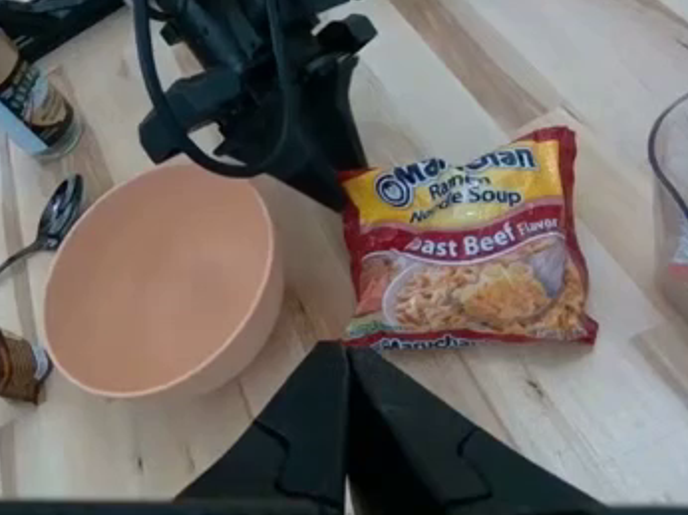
From the image, the width of the red-and-orange ramen packet at (470, 267) is estimated at 122 mm.
The picture puts the red-and-orange ramen packet at (470, 267) at a depth of 325 mm.
The 3D distance between the red-and-orange ramen packet at (470, 267) and the spoon at (68, 199) comes to 317 mm.
The spoon at (68, 199) lies at roughly 498 mm from the camera.
